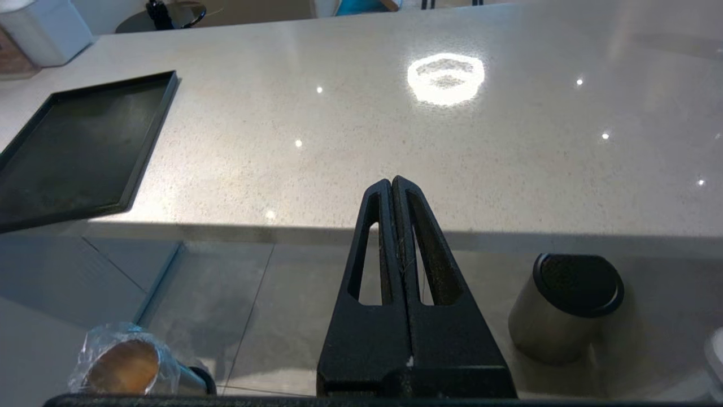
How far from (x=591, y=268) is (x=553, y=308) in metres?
0.147

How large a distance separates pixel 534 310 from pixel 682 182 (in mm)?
636

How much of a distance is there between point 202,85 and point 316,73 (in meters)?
0.218

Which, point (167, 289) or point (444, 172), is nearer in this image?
point (444, 172)

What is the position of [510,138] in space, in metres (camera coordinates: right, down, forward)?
(0.191, -0.090, 0.474)

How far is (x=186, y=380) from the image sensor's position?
0.972 metres

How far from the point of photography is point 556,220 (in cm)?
38.0

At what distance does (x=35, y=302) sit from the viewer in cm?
88.2

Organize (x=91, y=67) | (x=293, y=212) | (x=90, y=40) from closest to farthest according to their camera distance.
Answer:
1. (x=293, y=212)
2. (x=91, y=67)
3. (x=90, y=40)

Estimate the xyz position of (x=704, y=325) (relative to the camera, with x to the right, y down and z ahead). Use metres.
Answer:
(0.646, 0.225, 0.686)

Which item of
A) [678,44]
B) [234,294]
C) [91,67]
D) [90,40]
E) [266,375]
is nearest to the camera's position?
[678,44]

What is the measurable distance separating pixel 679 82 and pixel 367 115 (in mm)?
447

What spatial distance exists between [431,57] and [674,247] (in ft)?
1.486

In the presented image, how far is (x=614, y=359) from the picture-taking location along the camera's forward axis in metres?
0.983

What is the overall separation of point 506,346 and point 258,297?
2.719 feet

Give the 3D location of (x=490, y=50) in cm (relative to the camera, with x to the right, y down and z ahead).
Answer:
(21.8, -27.4, 63.0)

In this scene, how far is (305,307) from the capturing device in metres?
1.236

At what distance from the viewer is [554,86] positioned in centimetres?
54.0

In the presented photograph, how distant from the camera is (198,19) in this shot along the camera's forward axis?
1607 millimetres

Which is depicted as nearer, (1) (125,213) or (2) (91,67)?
(1) (125,213)

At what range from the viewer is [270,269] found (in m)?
1.353

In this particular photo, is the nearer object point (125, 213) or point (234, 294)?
point (125, 213)

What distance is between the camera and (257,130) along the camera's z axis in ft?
1.801
